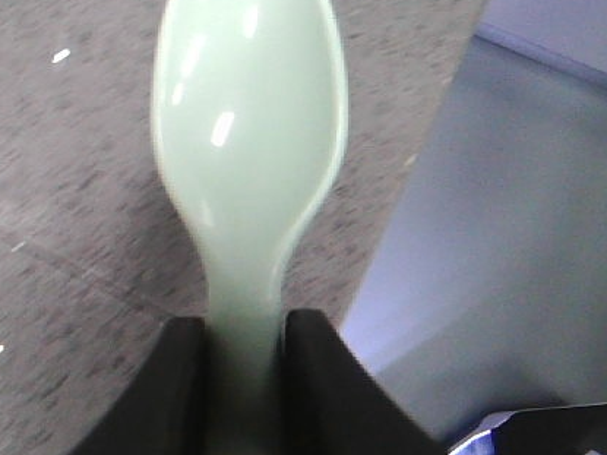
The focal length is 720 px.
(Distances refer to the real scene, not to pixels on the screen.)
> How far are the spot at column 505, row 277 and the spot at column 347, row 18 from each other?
89 centimeters
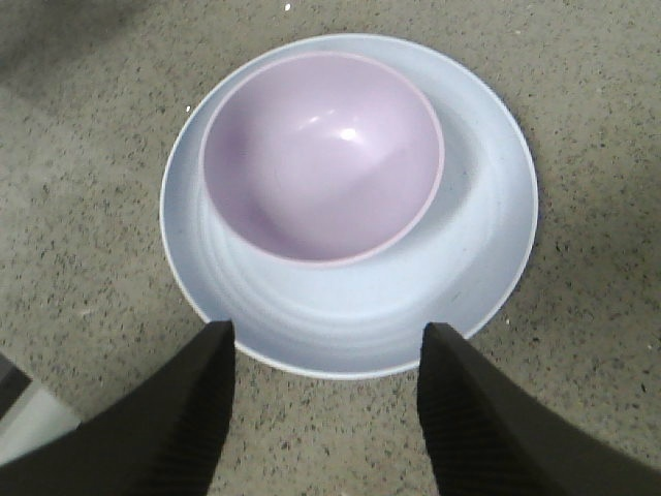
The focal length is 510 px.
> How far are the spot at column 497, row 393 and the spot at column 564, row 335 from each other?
24 centimeters
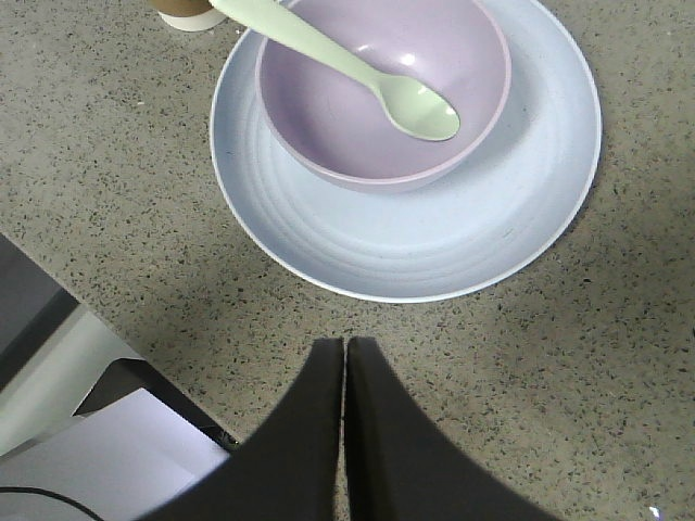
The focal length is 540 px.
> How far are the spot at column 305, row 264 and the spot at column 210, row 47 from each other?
18 centimeters
